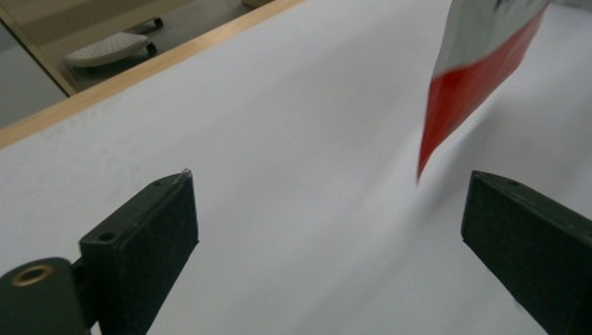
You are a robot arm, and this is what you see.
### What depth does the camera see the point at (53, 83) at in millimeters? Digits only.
1116

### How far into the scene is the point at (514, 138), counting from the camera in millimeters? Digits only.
230

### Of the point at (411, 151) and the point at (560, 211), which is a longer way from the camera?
point at (411, 151)

